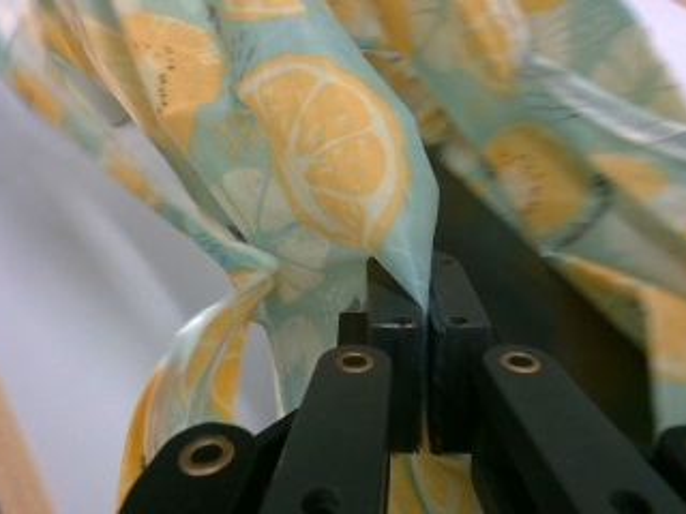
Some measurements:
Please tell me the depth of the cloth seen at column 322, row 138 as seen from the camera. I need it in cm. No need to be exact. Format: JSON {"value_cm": 10}
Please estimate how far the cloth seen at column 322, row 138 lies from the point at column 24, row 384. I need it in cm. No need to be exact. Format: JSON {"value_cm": 15}
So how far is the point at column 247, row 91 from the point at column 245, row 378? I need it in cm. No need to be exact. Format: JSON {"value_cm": 11}
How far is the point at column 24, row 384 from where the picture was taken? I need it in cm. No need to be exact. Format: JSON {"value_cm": 17}
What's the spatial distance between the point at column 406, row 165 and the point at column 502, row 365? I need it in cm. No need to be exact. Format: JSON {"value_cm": 5}
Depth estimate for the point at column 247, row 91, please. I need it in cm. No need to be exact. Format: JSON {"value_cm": 11}
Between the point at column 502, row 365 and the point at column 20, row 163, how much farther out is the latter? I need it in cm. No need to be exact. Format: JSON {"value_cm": 16}
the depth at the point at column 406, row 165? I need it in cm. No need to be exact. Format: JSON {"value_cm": 10}
